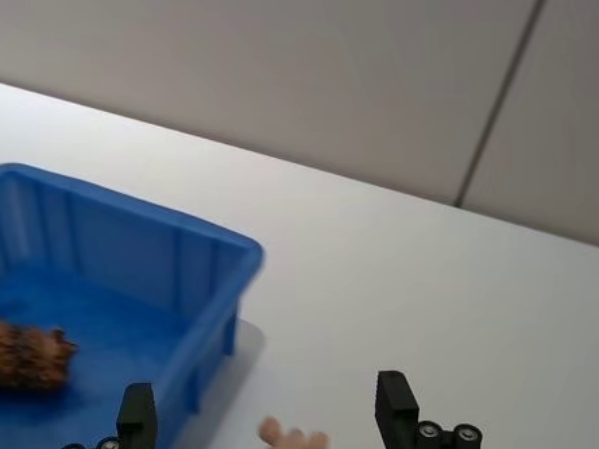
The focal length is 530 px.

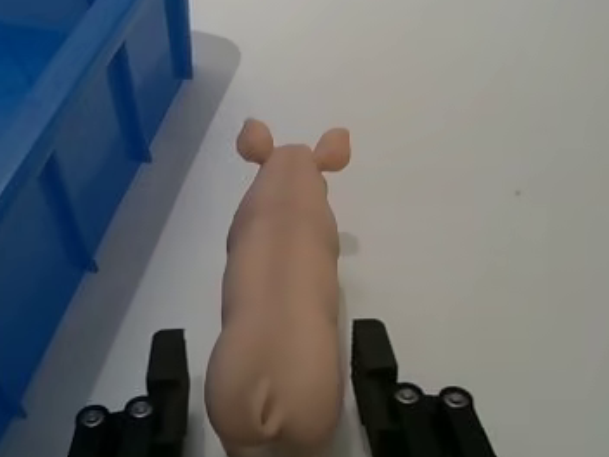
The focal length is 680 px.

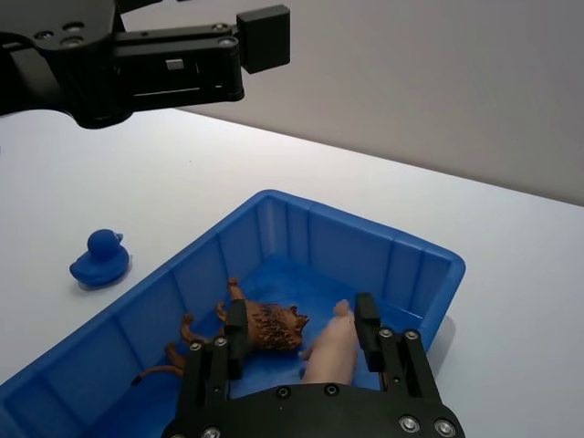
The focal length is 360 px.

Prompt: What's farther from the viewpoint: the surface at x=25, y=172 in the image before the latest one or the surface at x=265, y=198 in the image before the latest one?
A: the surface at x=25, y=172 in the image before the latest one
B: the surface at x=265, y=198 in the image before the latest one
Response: B

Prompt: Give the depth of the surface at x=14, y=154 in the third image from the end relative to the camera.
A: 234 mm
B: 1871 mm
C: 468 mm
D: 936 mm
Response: C

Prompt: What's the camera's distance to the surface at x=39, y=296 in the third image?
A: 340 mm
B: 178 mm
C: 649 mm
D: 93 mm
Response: A

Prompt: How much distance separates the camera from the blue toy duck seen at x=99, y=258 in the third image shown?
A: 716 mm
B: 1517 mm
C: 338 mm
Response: C

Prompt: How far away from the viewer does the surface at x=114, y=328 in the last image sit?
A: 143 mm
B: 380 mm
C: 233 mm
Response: C

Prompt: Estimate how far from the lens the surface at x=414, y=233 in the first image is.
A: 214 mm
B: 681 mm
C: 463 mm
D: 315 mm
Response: C

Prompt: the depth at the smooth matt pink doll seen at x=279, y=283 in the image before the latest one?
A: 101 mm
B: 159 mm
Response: B

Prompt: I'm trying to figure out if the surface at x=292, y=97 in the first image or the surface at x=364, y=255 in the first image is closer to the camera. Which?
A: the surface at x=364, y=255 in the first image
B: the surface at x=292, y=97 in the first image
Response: A

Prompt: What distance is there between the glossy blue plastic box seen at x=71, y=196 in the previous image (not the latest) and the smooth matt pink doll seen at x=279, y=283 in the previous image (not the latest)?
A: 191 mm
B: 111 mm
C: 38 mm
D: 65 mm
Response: D

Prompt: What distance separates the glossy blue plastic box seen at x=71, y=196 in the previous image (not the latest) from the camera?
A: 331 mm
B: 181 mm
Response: B

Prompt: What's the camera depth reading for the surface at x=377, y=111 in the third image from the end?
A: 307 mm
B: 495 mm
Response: B

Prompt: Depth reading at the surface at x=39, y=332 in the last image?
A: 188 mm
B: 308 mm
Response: B

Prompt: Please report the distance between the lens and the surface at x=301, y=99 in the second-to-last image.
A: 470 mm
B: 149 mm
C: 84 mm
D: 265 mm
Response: D

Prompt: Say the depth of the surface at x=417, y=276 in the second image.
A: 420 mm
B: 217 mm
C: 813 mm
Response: B

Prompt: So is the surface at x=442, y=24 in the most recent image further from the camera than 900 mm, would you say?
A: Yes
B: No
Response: B

